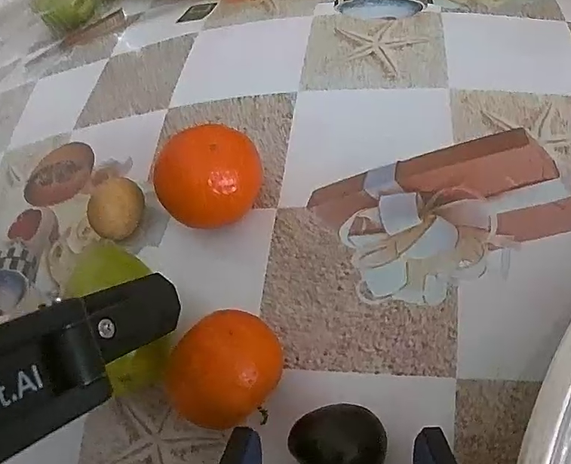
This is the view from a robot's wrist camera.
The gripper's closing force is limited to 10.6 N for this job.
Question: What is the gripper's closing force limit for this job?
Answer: The closing force is limited to 10.6 N.

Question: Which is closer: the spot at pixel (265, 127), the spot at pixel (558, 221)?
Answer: The spot at pixel (558, 221).

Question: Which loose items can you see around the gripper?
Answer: Two orange fruits, a green fruit, a small brown round object, a dark oval object

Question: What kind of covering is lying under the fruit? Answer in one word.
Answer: Tablecloth

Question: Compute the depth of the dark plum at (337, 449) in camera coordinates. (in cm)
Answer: 11.0 cm.

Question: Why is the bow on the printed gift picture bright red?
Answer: The bow on the printed gift isn't red; it is pale and whitish.

